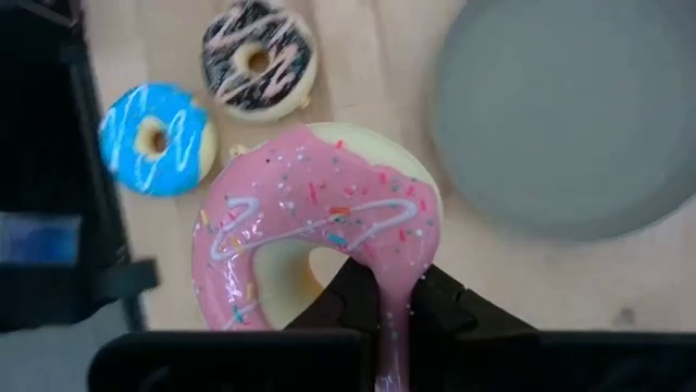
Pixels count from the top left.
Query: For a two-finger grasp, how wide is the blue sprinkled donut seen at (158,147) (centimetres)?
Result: 7.9 centimetres
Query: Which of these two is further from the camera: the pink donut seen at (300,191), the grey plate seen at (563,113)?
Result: the grey plate
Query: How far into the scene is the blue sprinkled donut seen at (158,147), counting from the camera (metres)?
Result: 0.266 metres
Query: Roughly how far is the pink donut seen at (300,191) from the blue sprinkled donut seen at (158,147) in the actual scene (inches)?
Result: 8.8 inches
